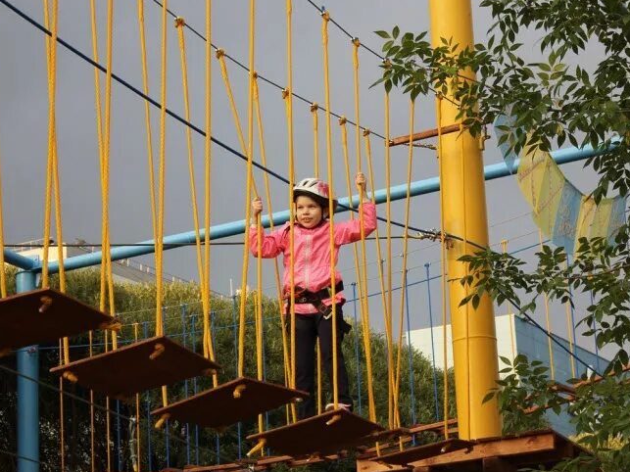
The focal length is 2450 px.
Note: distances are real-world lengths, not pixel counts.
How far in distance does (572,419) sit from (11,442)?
16.1m

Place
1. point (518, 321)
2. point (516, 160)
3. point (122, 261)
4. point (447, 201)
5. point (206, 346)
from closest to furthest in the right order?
point (206, 346), point (447, 201), point (516, 160), point (518, 321), point (122, 261)

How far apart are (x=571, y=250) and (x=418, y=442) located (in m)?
10.8

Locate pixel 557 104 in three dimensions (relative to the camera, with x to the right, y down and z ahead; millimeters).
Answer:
(1216, -659, 12262)

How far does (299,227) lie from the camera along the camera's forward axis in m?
15.2

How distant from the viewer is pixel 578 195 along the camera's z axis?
17.4 metres

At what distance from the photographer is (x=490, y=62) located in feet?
42.1

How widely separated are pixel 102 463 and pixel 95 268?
6520 mm

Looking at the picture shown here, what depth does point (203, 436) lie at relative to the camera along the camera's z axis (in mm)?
30308

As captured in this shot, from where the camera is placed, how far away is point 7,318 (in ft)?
32.1

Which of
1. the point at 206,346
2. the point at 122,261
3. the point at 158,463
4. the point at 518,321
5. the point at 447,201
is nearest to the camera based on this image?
the point at 206,346

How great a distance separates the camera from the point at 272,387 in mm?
10990

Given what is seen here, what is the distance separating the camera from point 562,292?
40.1 feet

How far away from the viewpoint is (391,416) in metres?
13.8

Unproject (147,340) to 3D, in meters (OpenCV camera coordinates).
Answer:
(-0.68, 0.42, 9.98)

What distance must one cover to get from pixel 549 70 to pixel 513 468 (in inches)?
91.8

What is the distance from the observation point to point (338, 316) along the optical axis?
47.3 feet

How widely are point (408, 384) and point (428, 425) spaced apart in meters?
18.0

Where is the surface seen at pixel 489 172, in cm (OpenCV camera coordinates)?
(128, -46, 1797)

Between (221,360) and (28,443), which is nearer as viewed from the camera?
(28,443)

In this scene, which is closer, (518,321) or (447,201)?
(447,201)

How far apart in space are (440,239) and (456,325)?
0.53m

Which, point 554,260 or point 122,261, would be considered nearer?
point 554,260
